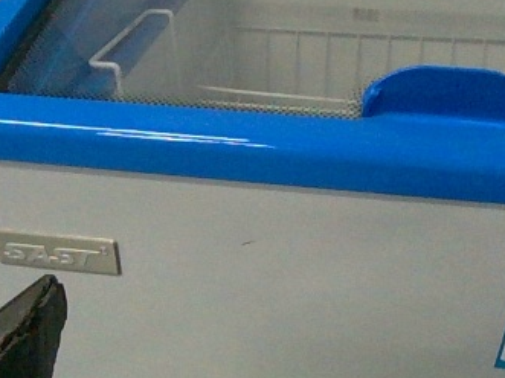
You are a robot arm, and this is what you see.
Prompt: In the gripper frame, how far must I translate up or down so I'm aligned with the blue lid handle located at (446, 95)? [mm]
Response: 40 down

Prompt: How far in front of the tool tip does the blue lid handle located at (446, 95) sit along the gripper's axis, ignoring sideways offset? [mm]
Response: 186

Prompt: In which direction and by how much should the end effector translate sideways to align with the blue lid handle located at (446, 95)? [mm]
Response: 82 to the right

